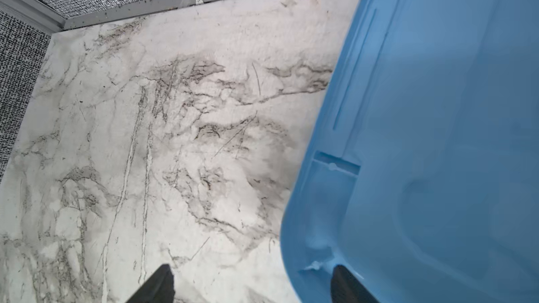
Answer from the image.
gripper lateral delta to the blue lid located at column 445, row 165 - Right: 9 cm
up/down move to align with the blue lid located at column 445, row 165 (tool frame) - Up: 4 cm
